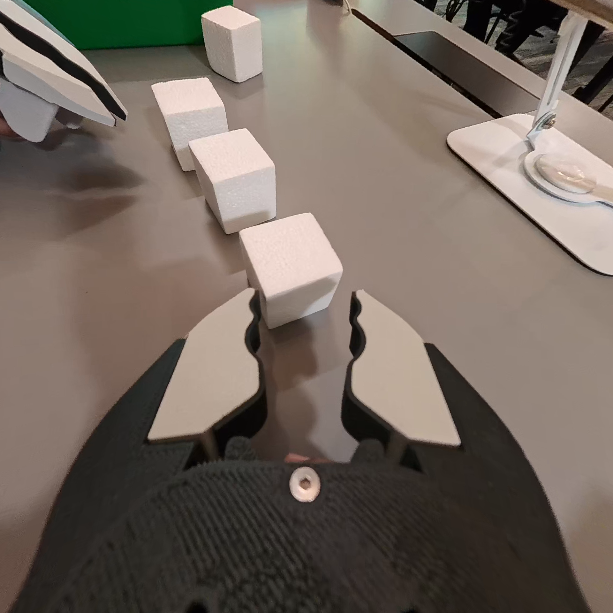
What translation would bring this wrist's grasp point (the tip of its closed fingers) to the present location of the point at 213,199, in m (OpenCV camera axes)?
(-0.069, -0.073, 0.046)

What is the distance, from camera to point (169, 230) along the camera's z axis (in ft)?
0.69

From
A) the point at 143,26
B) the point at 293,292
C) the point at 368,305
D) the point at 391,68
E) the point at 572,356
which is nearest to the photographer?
the point at 368,305

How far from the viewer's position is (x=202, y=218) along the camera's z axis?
22.0 cm

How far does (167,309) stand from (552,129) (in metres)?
0.50

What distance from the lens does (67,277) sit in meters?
0.18

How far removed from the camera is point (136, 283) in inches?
7.36

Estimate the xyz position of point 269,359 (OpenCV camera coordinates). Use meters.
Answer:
(-0.025, 0.035, 0.171)

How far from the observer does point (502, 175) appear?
11.00 inches

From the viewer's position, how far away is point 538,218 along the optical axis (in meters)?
0.25

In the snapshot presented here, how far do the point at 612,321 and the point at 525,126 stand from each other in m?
0.27

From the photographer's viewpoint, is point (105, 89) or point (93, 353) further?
point (105, 89)

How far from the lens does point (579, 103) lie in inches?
15.09

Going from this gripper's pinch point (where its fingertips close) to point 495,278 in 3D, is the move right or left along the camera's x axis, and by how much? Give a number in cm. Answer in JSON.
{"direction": "right", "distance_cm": 16.1}

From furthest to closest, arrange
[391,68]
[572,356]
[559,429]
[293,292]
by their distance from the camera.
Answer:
[391,68] > [572,356] > [559,429] > [293,292]

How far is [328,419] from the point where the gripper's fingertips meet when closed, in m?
0.08

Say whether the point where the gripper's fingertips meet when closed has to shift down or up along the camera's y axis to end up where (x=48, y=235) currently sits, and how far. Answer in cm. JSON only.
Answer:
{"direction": "up", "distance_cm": 4.8}

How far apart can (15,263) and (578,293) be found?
44.3cm

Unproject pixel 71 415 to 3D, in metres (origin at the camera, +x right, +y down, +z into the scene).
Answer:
(-0.134, 0.062, 0.146)

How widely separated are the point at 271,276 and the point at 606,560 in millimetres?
236

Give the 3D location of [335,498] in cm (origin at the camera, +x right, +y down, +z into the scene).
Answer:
(0.6, 3.6, 4.9)

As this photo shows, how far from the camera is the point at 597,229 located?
254 millimetres

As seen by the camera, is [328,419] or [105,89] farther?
[105,89]

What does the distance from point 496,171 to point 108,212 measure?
386 mm

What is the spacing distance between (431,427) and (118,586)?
0.218 feet

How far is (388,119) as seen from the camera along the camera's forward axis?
1.039 ft

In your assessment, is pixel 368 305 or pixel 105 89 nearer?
pixel 368 305
